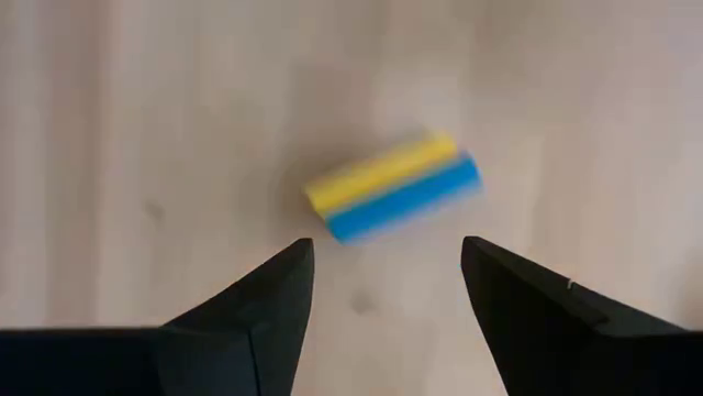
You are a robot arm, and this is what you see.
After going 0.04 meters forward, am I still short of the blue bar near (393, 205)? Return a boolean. True
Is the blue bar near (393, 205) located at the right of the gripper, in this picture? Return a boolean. True
